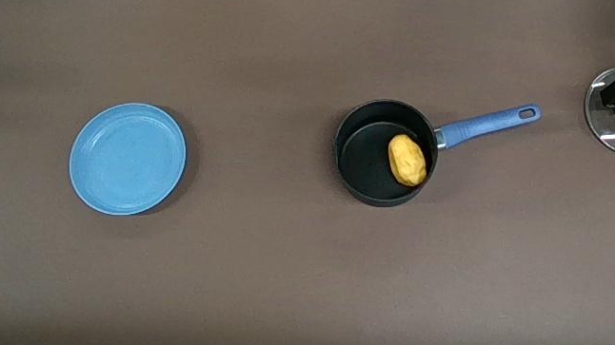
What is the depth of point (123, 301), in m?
1.008
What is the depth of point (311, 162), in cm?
108.4
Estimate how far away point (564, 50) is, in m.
1.151
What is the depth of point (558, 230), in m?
1.045
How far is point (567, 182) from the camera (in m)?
1.070
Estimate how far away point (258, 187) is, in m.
1.069
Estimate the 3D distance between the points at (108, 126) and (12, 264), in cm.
27.1
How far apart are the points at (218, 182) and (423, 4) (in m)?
0.504
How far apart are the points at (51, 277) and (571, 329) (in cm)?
84.9
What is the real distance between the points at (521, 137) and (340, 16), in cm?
40.2
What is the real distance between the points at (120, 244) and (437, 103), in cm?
59.6
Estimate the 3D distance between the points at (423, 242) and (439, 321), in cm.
12.8
